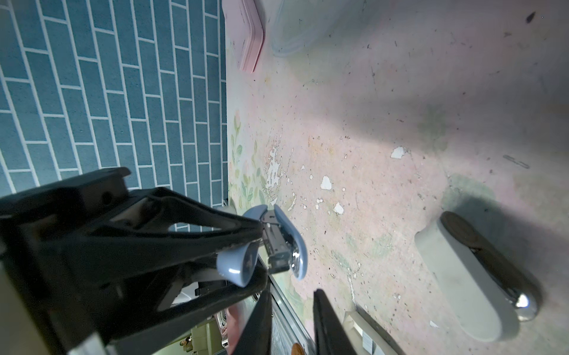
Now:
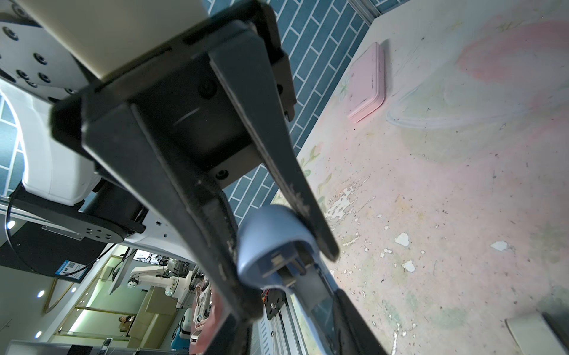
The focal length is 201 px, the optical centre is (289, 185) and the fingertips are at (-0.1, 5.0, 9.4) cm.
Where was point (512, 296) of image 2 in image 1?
[420, 202]
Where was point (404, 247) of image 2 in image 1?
[329, 191]
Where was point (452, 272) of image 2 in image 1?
[370, 200]
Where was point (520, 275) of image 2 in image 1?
[421, 177]
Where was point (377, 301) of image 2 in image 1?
[328, 253]
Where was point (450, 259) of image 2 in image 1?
[365, 186]
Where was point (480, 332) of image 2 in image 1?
[406, 250]
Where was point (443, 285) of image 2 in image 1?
[368, 216]
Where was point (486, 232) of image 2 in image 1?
[384, 143]
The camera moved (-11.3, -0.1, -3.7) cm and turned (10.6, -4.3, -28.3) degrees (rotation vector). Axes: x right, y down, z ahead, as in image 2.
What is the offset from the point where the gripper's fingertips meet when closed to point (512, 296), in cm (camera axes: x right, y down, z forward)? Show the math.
In image 1: (420, 202)
Lens distortion: small
Without the rotation = (420, 202) rotated by (-10.6, 4.3, 28.3) degrees = (415, 314)
Disparity in x = 415 − 512 = -97 px
Pixels from centre = 415 − 289 = 126 px
Depth = (focal length × move right − pixels from centre × move ahead) ÷ disparity = (201 × (-11.3) − 126 × (-3.7)) ÷ (-97) = (-2271.3 − (-466.2)) ÷ (-97) = -1805.1 ÷ (-97) = 18.6 cm
Right of the camera ≈ 20.8 cm
Down from the camera ≈ 9.6 cm
Offset = (right, down, depth) − fingertips = (20.8, 9.6, 18.6) − (-0.1, 5.0, 9.4) = (20.9, 4.6, 9.2) cm
If I closed now, would that point be between the fingertips? no
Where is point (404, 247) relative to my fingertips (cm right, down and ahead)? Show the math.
In image 1: (329, 191)
Lens distortion: small
Without the rotation = (329, 191) rotated by (-10.6, 4.3, 28.3) degrees = (329, 251)
Disparity in x = 329 − 404 = -75 px
Pixels from centre = 329 − 289 = 40 px
Depth = (focal length × move right − pixels from centre × move ahead) ÷ disparity = (201 × (-11.3) − 40 × (-3.7)) ÷ (-75) = (-2271.3 − (-148)) ÷ (-75) = -2123.3 ÷ (-75) = 28.3 cm
Right of the camera ≈ 16.2 cm
Down from the camera ≈ 8.1 cm
Offset = (right, down, depth) − fingertips = (16.2, 8.1, 28.3) − (-0.1, 5.0, 9.4) = (16.3, 3.1, 18.9) cm
If I closed now, would that point be between the fingertips? no
